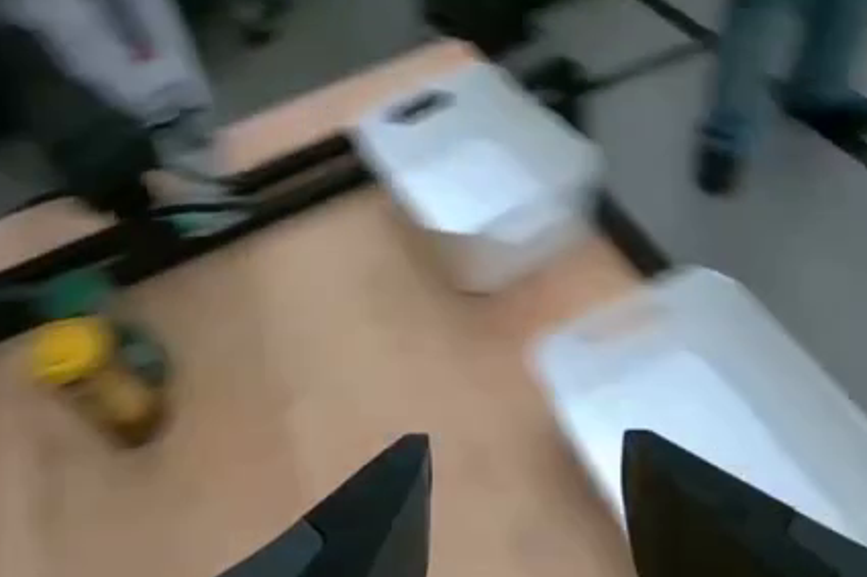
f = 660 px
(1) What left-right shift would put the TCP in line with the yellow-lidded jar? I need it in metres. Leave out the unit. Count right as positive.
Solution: -0.263
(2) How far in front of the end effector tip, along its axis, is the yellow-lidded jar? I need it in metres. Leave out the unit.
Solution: 0.307
